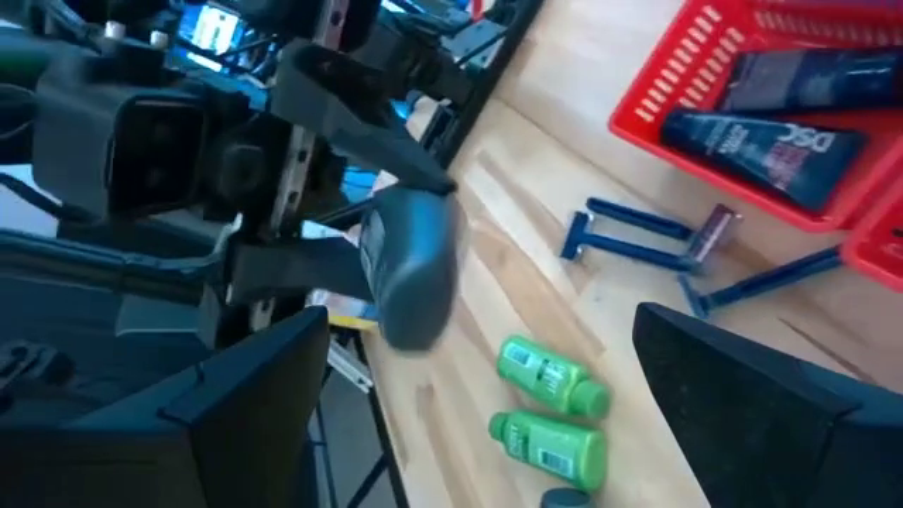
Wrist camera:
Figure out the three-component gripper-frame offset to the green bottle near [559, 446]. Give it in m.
Right by 0.064 m, down by 0.176 m and forward by 0.148 m
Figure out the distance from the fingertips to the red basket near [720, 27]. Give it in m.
About 0.293 m
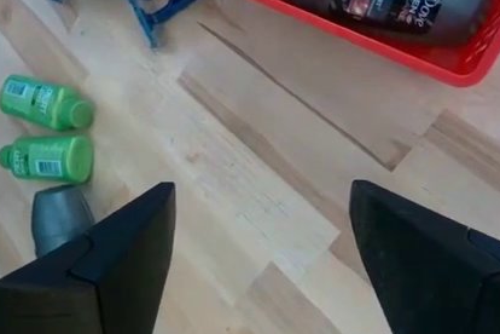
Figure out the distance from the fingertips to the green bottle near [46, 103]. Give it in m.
About 0.267 m
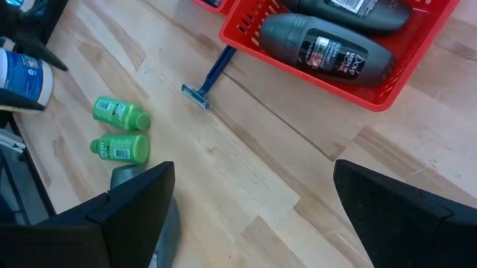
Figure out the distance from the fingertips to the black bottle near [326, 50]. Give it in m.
About 0.134 m
